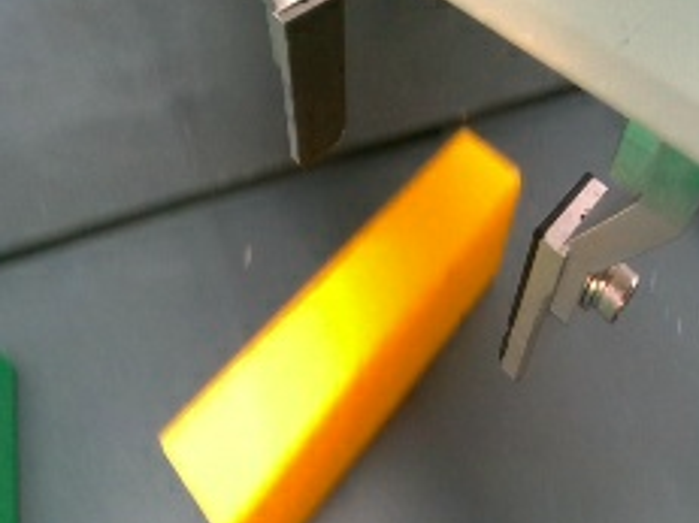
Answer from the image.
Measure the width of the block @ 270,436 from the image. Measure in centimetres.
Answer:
That'd be about 5.3cm.
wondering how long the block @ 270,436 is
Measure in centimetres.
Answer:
around 14.9cm
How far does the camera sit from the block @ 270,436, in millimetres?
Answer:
The camera is 140mm from the block @ 270,436.
